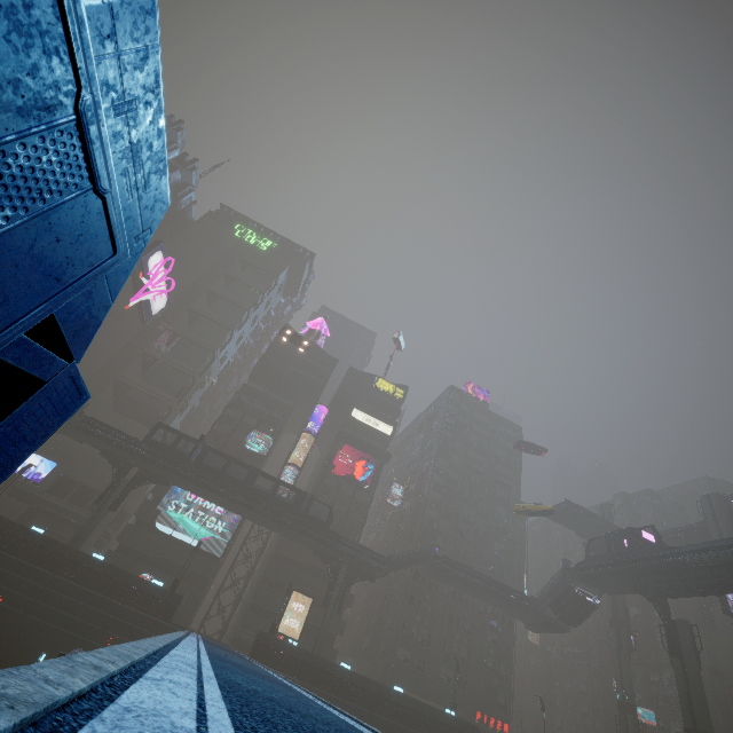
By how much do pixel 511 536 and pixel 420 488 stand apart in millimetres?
16911

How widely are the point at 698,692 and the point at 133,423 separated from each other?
69091 mm

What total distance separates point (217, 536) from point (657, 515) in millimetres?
81648

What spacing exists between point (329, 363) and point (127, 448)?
34509 millimetres

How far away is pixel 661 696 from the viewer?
59250 millimetres

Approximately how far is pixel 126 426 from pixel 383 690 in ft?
151

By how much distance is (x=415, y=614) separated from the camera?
47875 mm

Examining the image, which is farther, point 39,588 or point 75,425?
point 75,425

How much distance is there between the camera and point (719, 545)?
96.7 ft

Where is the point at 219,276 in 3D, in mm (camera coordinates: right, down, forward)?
(-29766, -18184, 74125)

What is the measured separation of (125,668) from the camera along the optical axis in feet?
9.12

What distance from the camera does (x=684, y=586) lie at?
32.0 metres

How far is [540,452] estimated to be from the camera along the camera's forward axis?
173 ft

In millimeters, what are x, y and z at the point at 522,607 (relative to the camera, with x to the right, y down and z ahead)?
(19022, 29334, 44594)

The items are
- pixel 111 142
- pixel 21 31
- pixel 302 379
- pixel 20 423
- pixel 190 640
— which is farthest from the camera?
pixel 302 379

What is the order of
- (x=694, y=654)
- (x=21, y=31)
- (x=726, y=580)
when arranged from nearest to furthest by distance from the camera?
(x=21, y=31) → (x=726, y=580) → (x=694, y=654)

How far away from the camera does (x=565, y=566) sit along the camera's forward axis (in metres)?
42.5

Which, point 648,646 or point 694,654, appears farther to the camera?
point 648,646

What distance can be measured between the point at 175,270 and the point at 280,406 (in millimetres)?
35917

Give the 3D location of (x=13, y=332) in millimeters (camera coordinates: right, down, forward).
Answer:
(-1433, -137, 1486)

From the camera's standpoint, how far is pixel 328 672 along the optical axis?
3397cm

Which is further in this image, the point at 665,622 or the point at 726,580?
the point at 665,622

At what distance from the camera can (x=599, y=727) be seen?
6431 centimetres
